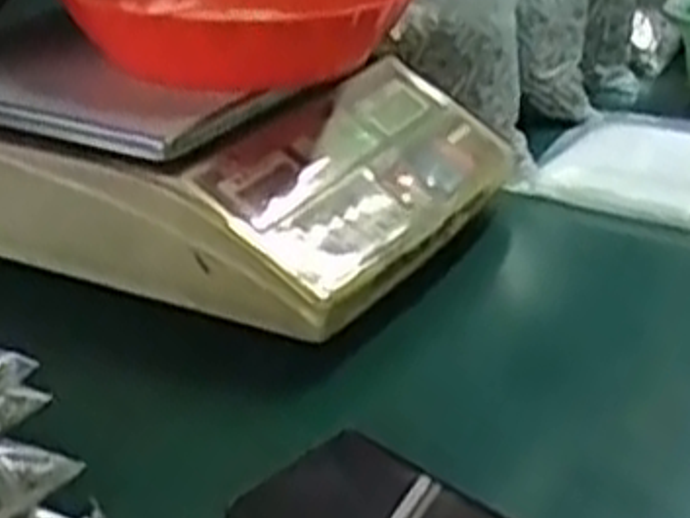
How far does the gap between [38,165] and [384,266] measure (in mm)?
191

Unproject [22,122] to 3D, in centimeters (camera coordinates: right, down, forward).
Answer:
(-17.2, -7.3, 70.8)

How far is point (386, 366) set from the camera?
0.654 metres

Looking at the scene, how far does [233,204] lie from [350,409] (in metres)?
0.122

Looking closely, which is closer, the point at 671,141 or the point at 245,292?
the point at 245,292

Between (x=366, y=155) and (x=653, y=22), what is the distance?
0.454 metres

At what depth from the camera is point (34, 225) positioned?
2.344 feet

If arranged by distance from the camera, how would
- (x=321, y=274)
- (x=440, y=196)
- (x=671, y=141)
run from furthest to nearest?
(x=671, y=141)
(x=440, y=196)
(x=321, y=274)

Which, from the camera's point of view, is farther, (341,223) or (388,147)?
(388,147)

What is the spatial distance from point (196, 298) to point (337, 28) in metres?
0.167

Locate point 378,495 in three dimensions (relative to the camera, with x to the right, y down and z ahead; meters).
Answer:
(0.014, 0.097, 0.542)

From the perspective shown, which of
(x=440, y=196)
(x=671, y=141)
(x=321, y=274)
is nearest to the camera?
(x=321, y=274)

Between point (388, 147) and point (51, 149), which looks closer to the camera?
point (51, 149)

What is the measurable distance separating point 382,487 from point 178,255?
0.619 ft

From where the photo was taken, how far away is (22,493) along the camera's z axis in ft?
1.663

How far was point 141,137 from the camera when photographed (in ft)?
2.200

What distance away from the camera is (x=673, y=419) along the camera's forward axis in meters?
0.637

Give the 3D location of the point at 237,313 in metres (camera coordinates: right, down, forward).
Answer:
(-0.054, 0.028, 0.668)

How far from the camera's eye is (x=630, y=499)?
583mm

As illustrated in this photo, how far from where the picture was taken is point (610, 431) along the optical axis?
63.1 centimetres

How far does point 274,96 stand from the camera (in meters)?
0.753

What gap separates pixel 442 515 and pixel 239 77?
29.4 centimetres

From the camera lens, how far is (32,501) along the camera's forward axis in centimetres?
51.0
